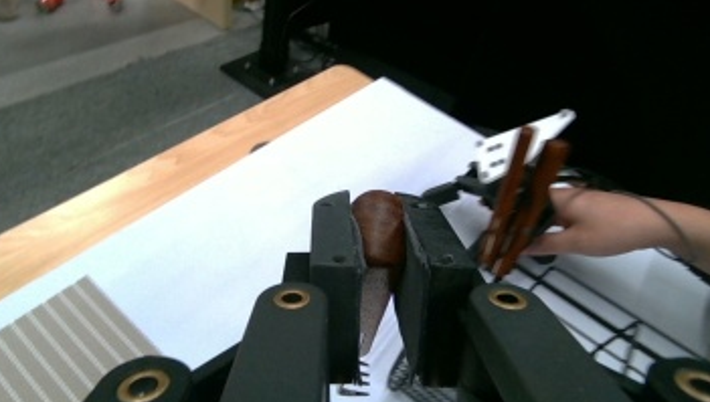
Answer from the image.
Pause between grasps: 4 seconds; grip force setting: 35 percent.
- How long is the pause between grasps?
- The pause between grasps is 4 seconds.
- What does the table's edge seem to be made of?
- Light-coloured wood
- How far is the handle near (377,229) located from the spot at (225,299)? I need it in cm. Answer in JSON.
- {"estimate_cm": 32.5}
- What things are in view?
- In view are black gripper jaws holding a brown-ended object, a person's hand, reddish-brown sticks, a black wire rack, a striped cloth or mat and a white-topped table.
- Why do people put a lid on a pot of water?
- A lid traps heat and steam, so the water boils faster.
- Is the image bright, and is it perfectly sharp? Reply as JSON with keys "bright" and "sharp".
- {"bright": true, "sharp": false}
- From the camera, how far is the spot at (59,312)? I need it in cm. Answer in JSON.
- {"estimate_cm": 34.5}
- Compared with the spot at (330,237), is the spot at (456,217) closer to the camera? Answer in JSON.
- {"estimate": false}
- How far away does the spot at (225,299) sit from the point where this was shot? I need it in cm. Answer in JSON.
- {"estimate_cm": 38.7}
